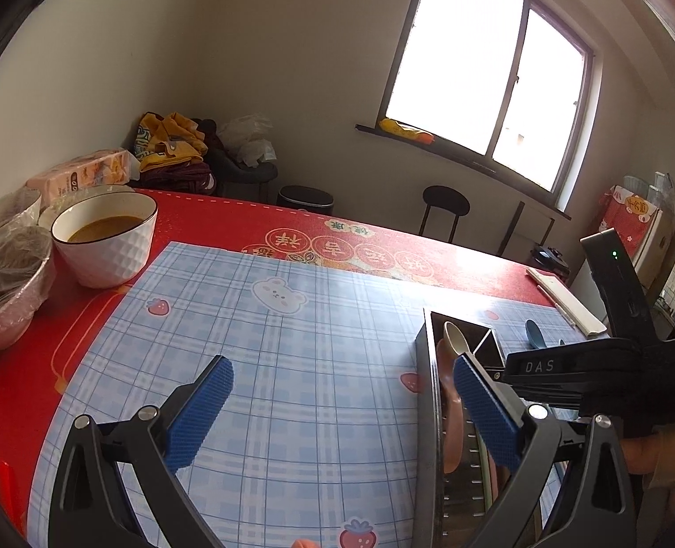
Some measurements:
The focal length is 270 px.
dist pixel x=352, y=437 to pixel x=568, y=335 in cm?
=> 49.2
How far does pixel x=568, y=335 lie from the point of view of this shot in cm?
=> 38.8
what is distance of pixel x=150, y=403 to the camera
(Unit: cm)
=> 15.6
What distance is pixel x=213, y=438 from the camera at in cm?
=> 15.4
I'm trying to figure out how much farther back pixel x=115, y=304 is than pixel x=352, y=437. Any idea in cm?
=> 3.6
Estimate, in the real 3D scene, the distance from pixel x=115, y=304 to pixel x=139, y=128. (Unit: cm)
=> 74.0
